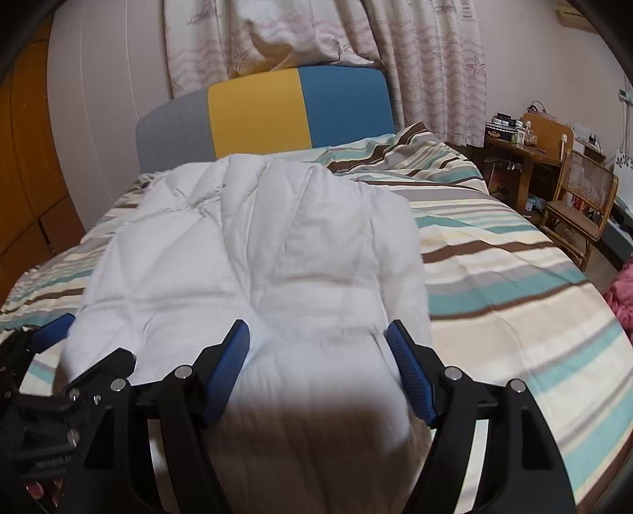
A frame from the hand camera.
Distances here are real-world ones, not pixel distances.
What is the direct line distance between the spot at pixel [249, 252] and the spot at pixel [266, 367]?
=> 0.081 m.
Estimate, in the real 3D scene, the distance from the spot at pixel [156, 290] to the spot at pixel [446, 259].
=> 0.278 m.
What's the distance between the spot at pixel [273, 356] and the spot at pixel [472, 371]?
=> 0.151 m.
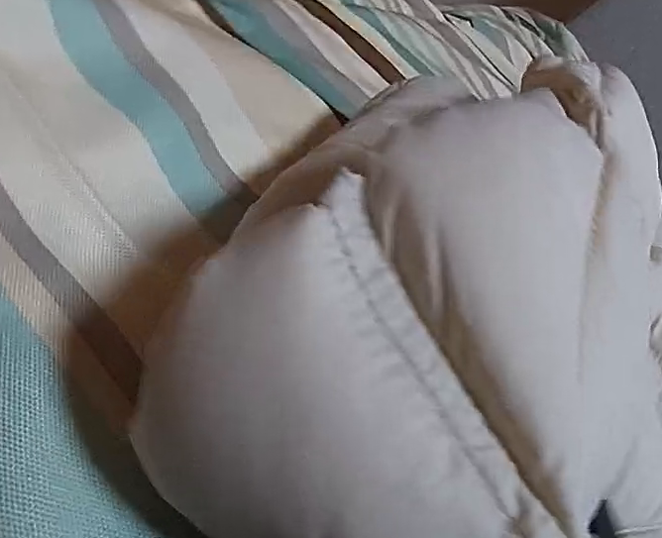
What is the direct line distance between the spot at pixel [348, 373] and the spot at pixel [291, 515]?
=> 0.020 m.
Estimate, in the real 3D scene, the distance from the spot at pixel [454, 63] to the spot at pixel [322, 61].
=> 0.167 m.
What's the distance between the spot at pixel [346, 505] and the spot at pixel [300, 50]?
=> 0.244 m.
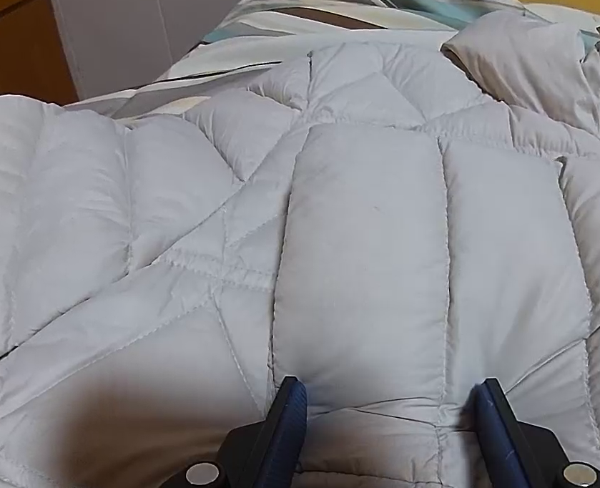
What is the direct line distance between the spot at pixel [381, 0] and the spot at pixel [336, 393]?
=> 0.683 m.
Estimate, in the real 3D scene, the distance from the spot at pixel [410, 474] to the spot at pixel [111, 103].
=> 0.370 m.
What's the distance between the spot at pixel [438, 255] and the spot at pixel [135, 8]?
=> 1.424 m.
